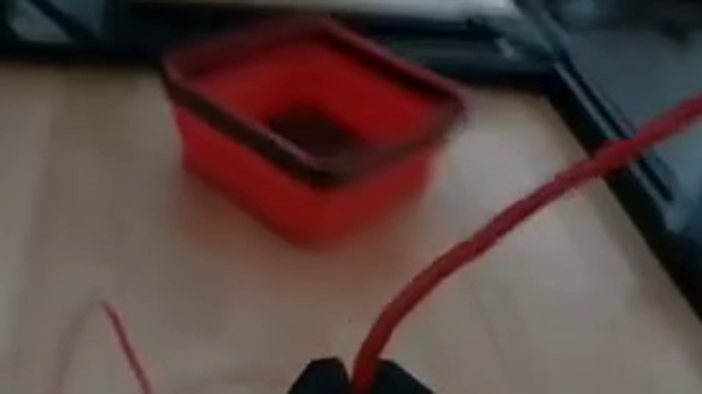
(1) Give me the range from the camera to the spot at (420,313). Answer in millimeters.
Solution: 358 mm
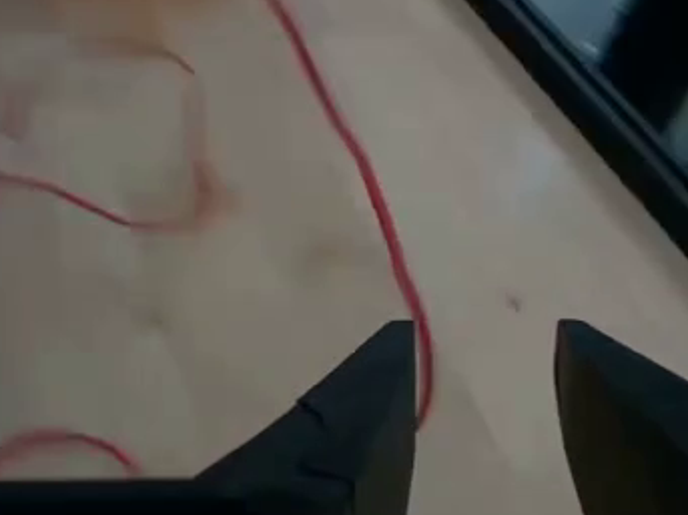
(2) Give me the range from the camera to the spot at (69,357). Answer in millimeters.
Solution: 224 mm
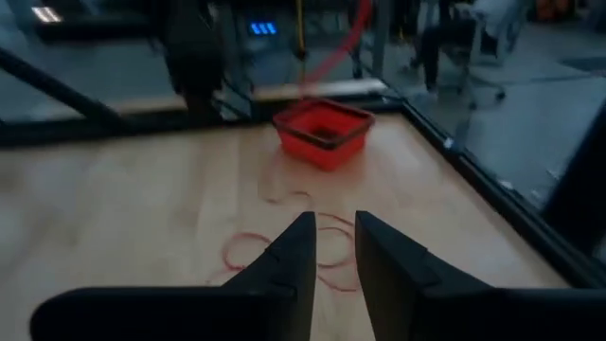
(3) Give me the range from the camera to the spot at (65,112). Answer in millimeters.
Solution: 576 mm
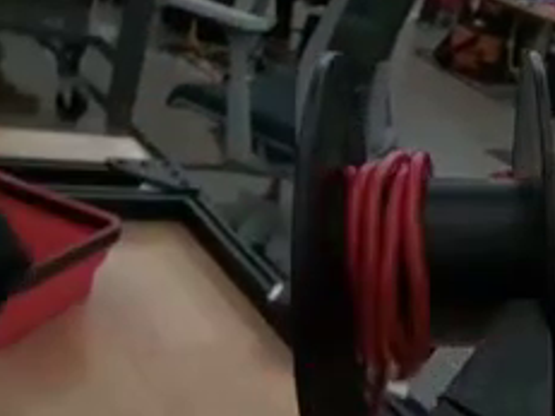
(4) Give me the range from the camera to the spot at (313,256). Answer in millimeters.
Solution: 113 mm
